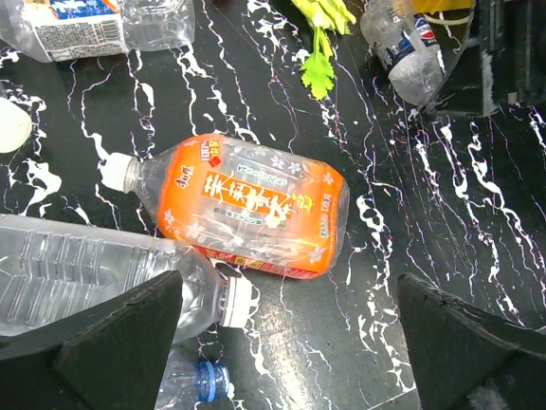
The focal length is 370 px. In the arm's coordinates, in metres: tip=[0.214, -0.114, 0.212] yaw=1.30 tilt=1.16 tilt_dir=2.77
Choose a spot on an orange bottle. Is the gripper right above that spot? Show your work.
Orange bottle: pixel (260, 208)
Spot straight below the gripper: (242, 307)
Error right in the image ≈ 0.007 m
Error up in the image ≈ 0.076 m
Image right, in the arm's axes = (cos(yaw), sin(yaw)) = (cos(1.30), sin(1.30)) = (0.267, 0.964)
Image up, in the arm's axes = (-sin(yaw), cos(yaw)) = (-0.964, 0.267)
Move = error right * image right + error up * image up = 0.007 * (0.267, 0.964) + 0.076 * (-0.964, 0.267) = (-0.071, 0.027) m
Target = tip + move = (0.214, -0.114) + (-0.071, 0.027) = (0.143, -0.087) m
Length of the move = sqrt((-0.071)^2 + 0.027^2) = 0.076 m
Lined up (within 0.02 m)? 0.076 >= 0.02, so no
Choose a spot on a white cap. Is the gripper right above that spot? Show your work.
White cap: pixel (9, 122)
Spot straight below the gripper: (242, 307)
Error right in the image ≈ -0.191 m
Error up in the image ≈ 0.136 m
Image right, in the arm's axes = (cos(yaw), sin(yaw)) = (cos(1.30), sin(1.30)) = (0.267, 0.964)
Image up, in the arm's axes = (-sin(yaw), cos(yaw)) = (-0.964, 0.267)
Move = error right * image right + error up * image up = -0.191 * (0.267, 0.964) + 0.136 * (-0.964, 0.267) = (-0.182, -0.148) m
Target = tip + move = (0.214, -0.114) + (-0.182, -0.148) = (0.032, -0.262) m
Length of the move = sqrt((-0.182)^2 + (-0.148)^2) = 0.235 m
Lined up (within 0.02 m)? 0.235 >= 0.02, so no
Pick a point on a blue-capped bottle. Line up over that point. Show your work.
Blue-capped bottle: pixel (403, 42)
Spot straight below the gripper: (242, 307)
Error right in the image ≈ 0.162 m
Error up in the image ≈ 0.293 m
Image right, in the arm's axes = (cos(yaw), sin(yaw)) = (cos(1.30), sin(1.30)) = (0.267, 0.964)
Image up, in the arm's axes = (-sin(yaw), cos(yaw)) = (-0.964, 0.267)
Move = error right * image right + error up * image up = 0.162 * (0.267, 0.964) + 0.293 * (-0.964, 0.267) = (-0.239, 0.234) m
Target = tip + move = (0.214, -0.114) + (-0.239, 0.234) = (-0.025, 0.120) m
Length of the move = sqrt((-0.239)^2 + 0.234^2) = 0.334 m
Lined up before moving (within 0.02 m)? 0.334 >= 0.02, so no
